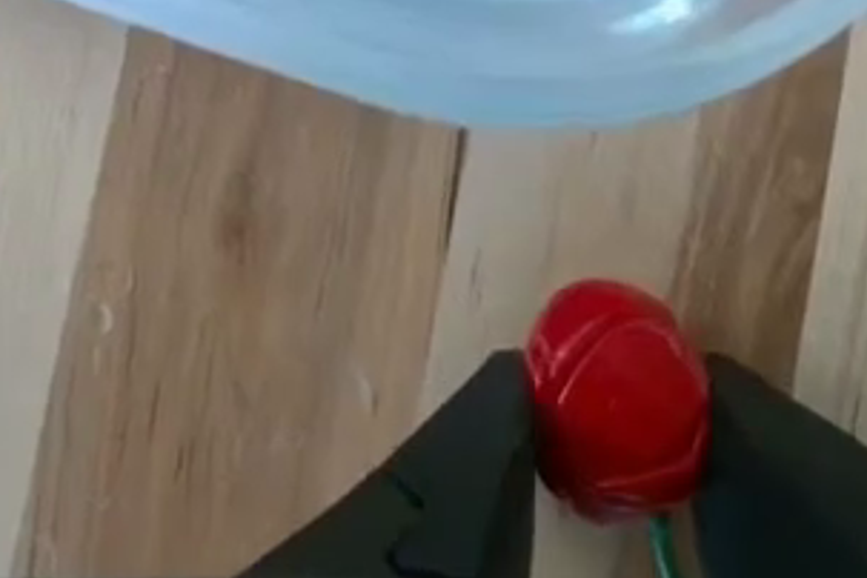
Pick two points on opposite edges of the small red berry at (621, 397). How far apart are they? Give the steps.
Real size ≈ 2.4 cm
Edge pixels: (603, 280), (639, 512)
Apparent size = √((639 - 603)² + (512 - 280)²) = 235 px
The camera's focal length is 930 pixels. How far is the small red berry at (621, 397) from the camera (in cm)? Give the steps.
Distance = focal length × real size / apparent size = 930 × 2.4 / 235 = 9.5 cm
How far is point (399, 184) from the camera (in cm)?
11.4
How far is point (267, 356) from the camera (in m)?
0.11
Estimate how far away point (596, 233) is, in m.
0.11
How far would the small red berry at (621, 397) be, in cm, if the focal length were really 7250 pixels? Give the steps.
Distance = focal length × real size / apparent size = 7250 × 2.4 / 235 = 74.0 cm
